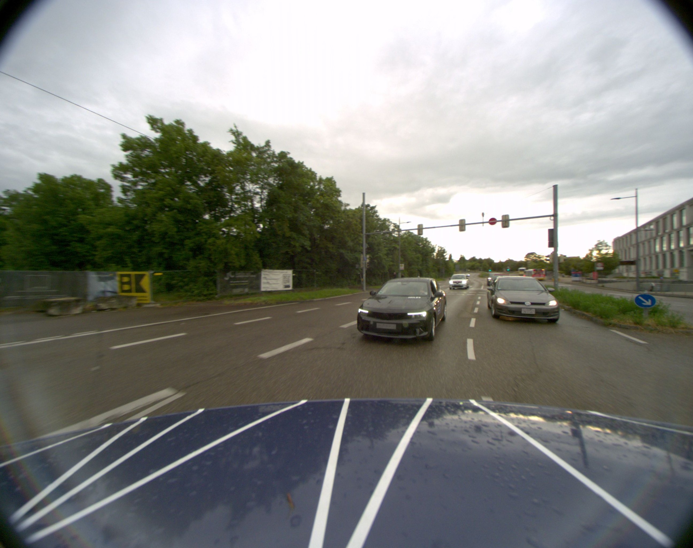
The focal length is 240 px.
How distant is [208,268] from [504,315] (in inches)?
614

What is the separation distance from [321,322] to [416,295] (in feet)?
11.8

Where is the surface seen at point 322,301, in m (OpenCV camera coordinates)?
(-1.67, 1.67, 16.08)

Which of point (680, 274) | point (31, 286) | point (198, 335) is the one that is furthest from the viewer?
point (680, 274)

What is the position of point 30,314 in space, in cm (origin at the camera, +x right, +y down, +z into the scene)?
(-1471, 175, 1126)

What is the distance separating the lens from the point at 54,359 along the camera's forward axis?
210 inches

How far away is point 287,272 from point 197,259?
25.1ft

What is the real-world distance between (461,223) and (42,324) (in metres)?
24.9

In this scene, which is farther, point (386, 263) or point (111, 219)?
point (386, 263)

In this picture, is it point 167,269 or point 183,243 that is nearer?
point 183,243

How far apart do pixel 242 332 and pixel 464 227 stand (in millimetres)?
18972

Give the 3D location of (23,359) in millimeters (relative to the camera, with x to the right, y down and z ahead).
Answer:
(-7209, 1824, 5401)

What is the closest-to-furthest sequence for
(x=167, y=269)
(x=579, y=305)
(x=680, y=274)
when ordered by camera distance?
(x=579, y=305)
(x=167, y=269)
(x=680, y=274)

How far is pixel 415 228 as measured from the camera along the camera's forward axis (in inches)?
873

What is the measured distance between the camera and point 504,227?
19007mm

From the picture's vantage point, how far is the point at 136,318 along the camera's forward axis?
10.5 metres

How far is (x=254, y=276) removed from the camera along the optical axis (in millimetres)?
18490

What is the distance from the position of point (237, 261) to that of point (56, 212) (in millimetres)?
23668

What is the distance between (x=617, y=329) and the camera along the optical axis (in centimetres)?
704

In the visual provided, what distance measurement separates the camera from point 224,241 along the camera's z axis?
1563cm

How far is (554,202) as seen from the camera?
1724 cm

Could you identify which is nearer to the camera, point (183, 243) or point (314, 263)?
point (183, 243)

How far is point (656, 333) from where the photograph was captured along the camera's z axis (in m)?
6.53
